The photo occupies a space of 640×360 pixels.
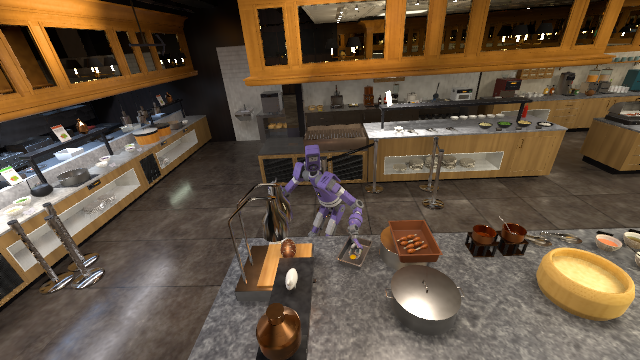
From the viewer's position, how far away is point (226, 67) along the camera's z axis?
21.635 feet

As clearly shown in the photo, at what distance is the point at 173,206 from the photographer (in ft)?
14.754

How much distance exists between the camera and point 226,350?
147.5cm

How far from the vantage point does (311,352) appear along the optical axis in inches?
56.55

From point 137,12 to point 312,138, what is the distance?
12.552ft

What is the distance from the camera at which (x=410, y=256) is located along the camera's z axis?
172.8 centimetres

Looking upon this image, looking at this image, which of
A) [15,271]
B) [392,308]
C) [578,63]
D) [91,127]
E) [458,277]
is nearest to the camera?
[392,308]

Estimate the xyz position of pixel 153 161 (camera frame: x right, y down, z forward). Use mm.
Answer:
(-3215, -357, 5046)

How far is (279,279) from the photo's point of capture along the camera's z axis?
1.374 m

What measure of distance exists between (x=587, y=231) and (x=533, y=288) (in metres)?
0.956

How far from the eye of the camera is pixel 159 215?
427.2 centimetres

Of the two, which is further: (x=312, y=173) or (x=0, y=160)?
(x=0, y=160)

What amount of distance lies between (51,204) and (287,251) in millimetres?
3067

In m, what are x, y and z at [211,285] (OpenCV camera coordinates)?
(-1.215, 1.181, 2.926)

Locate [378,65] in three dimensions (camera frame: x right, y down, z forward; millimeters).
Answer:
(834, -1633, 3727)

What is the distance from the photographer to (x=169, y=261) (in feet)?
10.853

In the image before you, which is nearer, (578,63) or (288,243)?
(288,243)

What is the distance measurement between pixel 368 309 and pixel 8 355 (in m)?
3.298

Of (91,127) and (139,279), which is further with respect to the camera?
(91,127)

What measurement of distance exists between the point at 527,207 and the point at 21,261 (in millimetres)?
6603

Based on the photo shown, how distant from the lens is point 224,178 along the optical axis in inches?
210.79

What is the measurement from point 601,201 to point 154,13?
820.9 centimetres

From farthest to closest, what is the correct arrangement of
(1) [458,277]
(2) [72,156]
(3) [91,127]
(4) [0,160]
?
(3) [91,127]
(4) [0,160]
(2) [72,156]
(1) [458,277]
